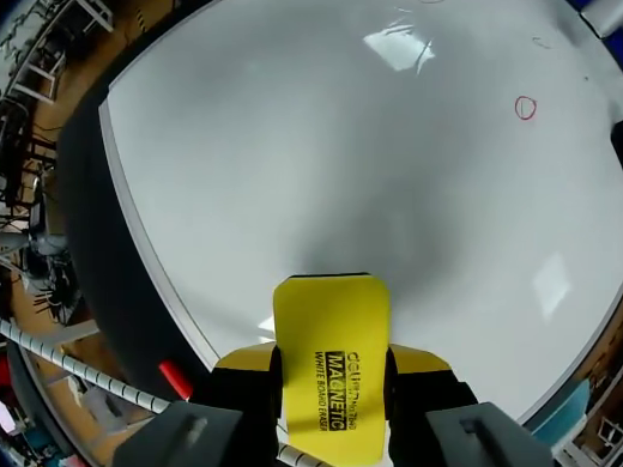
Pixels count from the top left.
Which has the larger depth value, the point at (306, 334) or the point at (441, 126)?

point at (441, 126)

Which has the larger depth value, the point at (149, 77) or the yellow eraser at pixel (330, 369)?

point at (149, 77)

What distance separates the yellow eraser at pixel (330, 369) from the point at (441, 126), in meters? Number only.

0.174

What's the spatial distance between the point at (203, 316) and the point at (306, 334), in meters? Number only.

0.114

